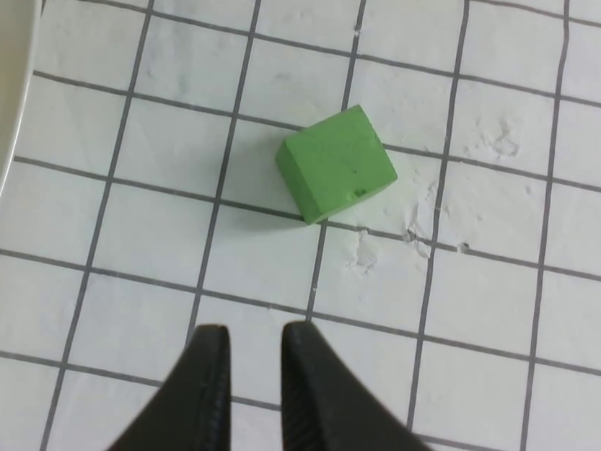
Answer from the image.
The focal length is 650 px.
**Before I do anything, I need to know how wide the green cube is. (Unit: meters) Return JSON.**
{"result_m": 0.042}

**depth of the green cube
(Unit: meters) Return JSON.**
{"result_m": 0.255}

